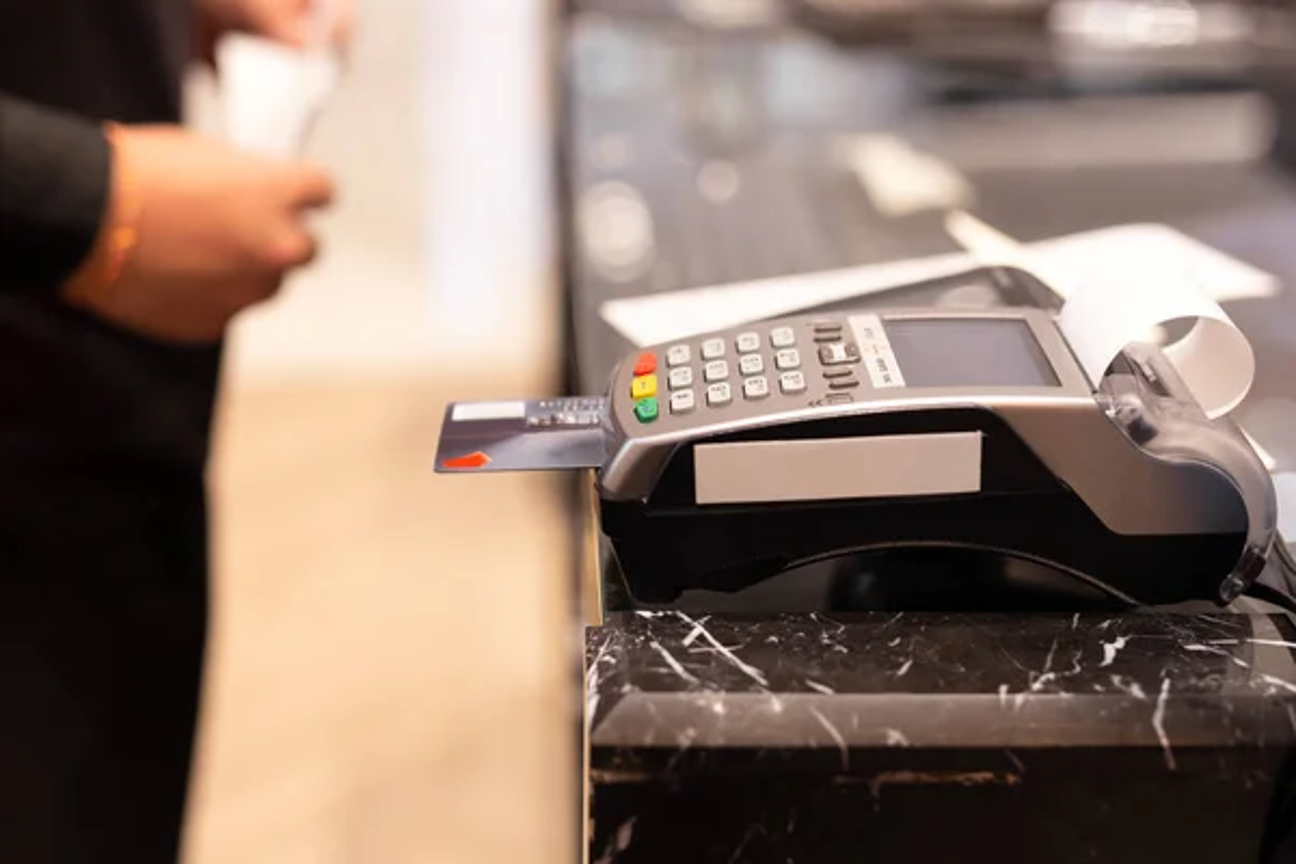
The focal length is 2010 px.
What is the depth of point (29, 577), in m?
0.898
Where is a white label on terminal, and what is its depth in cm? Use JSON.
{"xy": [839, 467], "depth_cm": 56.4}
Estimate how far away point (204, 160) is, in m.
0.846
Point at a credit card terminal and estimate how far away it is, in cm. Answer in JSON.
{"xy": [921, 459], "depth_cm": 56.3}
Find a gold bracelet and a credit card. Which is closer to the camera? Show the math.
Gold bracelet: at (111, 230), depth: about 81.6 cm
Credit card: at (523, 435), depth: about 61.8 cm
Depths: 61.8 < 81.6
Closer to the camera: credit card
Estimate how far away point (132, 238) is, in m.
0.825
